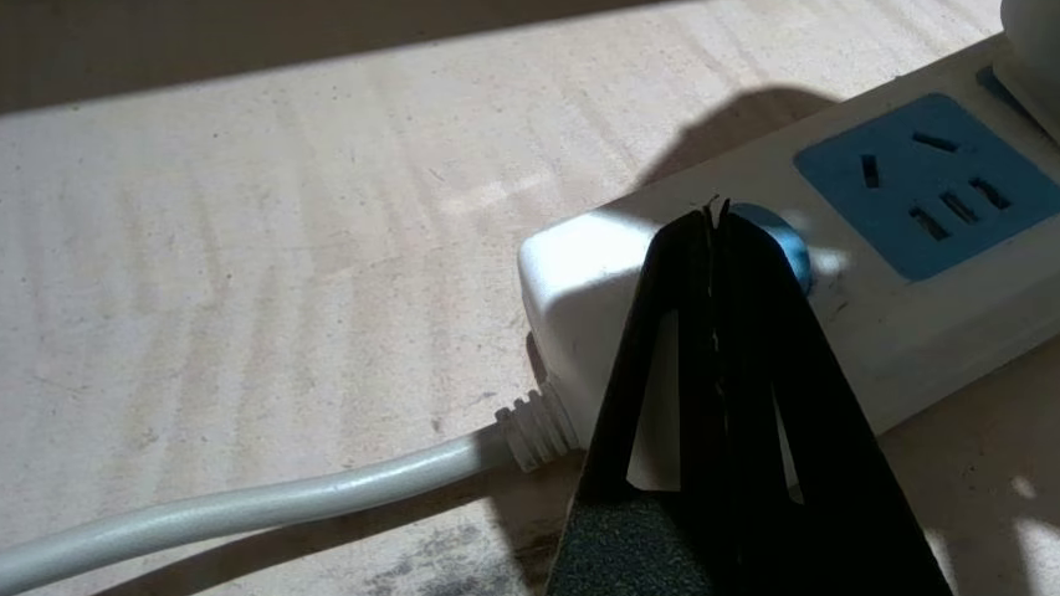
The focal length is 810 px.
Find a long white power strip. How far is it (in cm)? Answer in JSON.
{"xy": [930, 330], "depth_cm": 11.6}
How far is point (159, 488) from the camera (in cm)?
13.2
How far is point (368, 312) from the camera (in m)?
0.15
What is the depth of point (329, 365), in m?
0.15
